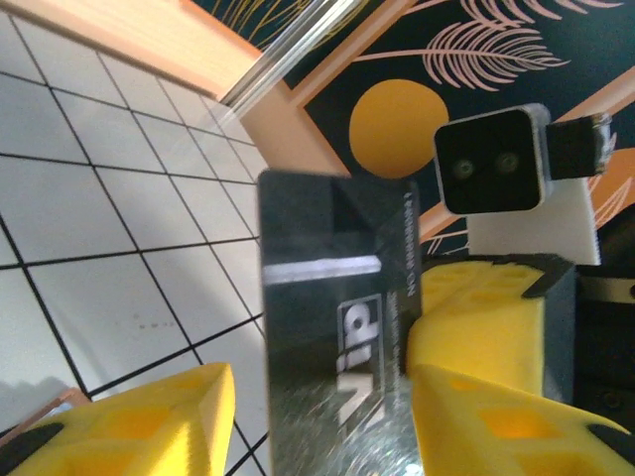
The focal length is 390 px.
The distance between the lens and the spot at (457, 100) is 26.4 inches.
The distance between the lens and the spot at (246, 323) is 16.5 inches.
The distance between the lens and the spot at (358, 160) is 29.2 inches.
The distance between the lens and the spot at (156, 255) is 14.7 inches.
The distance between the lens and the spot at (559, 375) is 4.5 inches.
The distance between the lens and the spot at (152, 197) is 16.4 inches.
